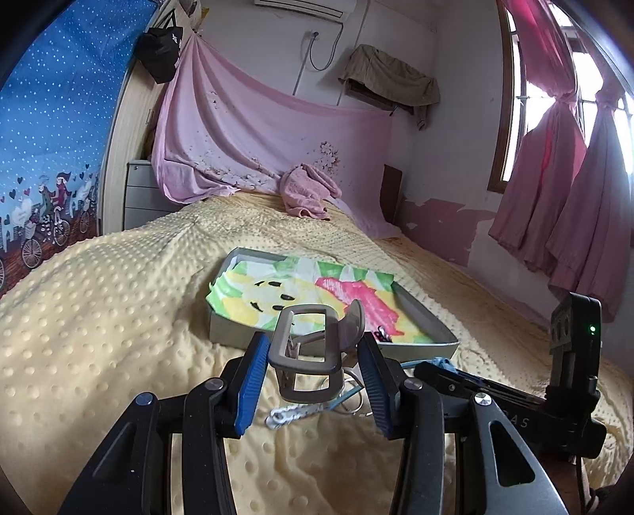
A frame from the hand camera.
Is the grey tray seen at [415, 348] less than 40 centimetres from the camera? Yes
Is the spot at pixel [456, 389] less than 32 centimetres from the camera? Yes
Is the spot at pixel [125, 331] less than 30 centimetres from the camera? Yes
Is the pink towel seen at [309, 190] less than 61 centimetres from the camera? No
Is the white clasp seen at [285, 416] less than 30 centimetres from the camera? Yes
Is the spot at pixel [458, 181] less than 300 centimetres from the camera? Yes
